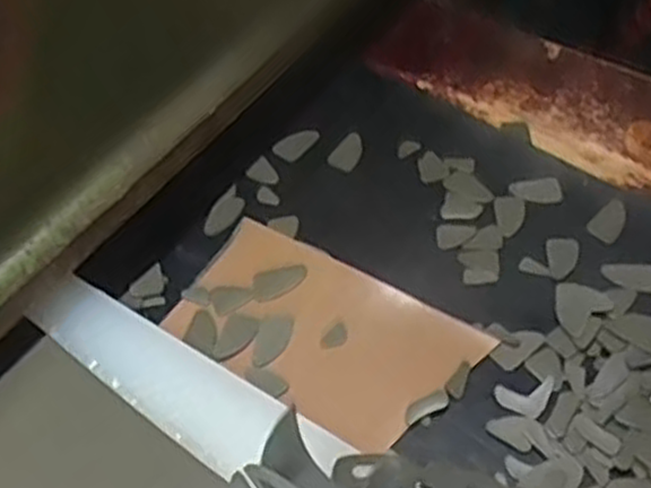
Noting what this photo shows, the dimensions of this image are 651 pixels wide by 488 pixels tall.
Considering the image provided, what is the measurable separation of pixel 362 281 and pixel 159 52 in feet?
0.635

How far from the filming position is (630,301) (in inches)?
21.30

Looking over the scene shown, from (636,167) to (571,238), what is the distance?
0.095 metres

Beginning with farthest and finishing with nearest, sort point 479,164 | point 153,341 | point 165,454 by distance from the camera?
point 479,164 → point 153,341 → point 165,454

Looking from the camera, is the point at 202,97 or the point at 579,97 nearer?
the point at 202,97

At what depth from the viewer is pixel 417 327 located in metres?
0.534

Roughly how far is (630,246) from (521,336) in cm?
10.9

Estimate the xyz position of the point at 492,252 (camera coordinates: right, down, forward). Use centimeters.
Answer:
(11.6, 0.6, 57.3)

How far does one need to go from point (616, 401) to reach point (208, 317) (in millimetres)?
261

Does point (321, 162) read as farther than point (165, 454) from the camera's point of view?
Yes

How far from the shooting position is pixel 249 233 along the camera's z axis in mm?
578

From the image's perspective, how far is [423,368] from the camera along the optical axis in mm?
516

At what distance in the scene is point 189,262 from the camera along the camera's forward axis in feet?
1.890

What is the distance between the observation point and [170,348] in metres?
0.491

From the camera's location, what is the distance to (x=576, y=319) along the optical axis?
0.534 m

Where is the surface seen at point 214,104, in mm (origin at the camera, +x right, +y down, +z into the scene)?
(-73, -92, 546)

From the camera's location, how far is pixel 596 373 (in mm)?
511

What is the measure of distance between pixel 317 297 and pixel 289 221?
0.245ft

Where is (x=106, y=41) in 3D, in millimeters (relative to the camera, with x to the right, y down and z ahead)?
(-121, -112, 462)

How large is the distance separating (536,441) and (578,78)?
335 mm

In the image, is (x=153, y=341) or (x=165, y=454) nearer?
(x=165, y=454)

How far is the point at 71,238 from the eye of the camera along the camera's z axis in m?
0.477

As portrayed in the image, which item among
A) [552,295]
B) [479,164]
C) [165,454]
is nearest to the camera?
[165,454]
